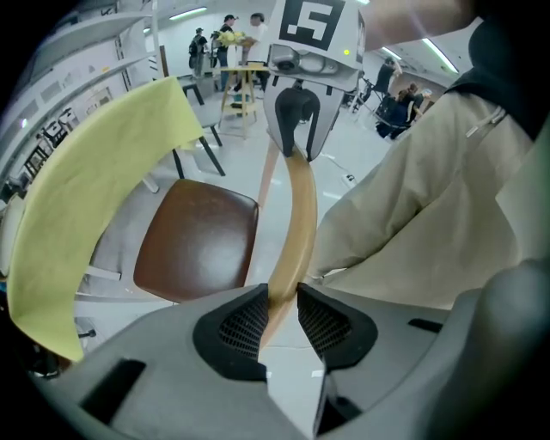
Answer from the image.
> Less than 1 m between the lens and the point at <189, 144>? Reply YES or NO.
YES
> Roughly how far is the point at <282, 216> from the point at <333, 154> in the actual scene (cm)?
~120.9 cm
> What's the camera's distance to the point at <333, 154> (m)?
~1.542 m
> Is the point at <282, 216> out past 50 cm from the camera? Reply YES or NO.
YES
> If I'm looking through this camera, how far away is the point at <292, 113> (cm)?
~16.5 cm
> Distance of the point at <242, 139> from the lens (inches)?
~51.8 in
